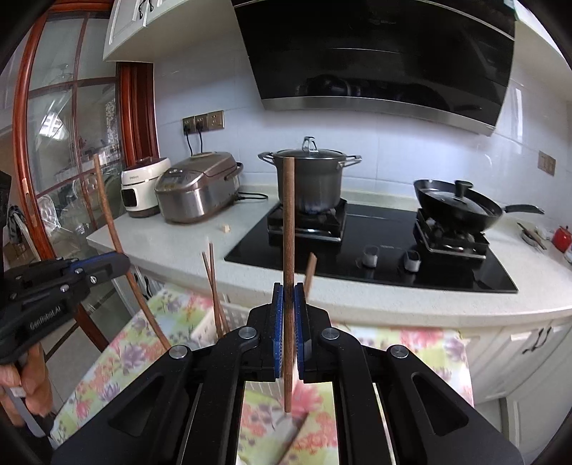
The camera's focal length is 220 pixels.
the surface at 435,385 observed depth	46mm.
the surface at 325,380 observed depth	69mm.
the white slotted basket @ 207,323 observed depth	309mm.
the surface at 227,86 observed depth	808mm.
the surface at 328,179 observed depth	555mm.
